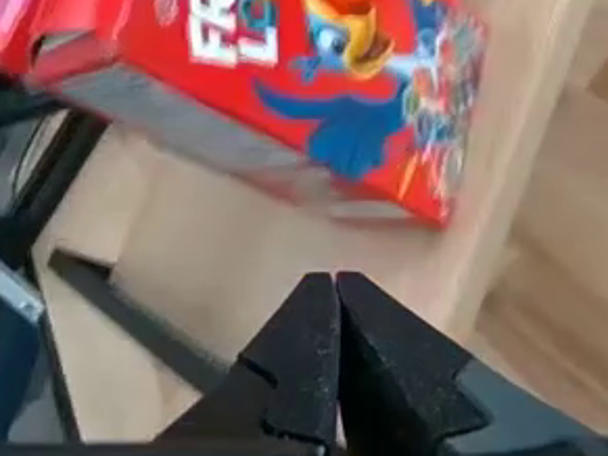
Taking depth into account, the red box located at (245, 24) and the spot at (324, 1) are 2.7cm apart.
The straight-line distance between the spot at (454, 392) and the spot at (590, 118) is 32.2cm.
From where the picture was taken, the red box located at (245, 24) is about 15.1cm away.
In this photo, of the spot at (287, 216) and the spot at (324, 1), the one closer to the camera is the spot at (324, 1).
The spot at (454, 392) sits 6.8cm from the camera.
